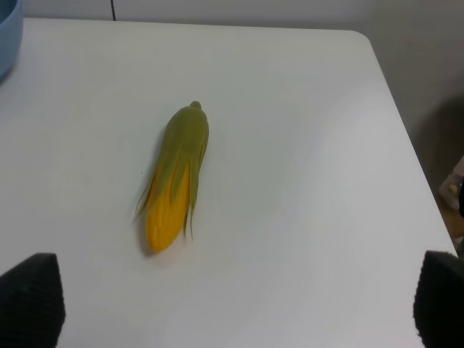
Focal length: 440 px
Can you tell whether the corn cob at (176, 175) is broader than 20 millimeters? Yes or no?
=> yes
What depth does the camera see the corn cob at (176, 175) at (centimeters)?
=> The corn cob at (176, 175) sits 42.0 centimeters from the camera.
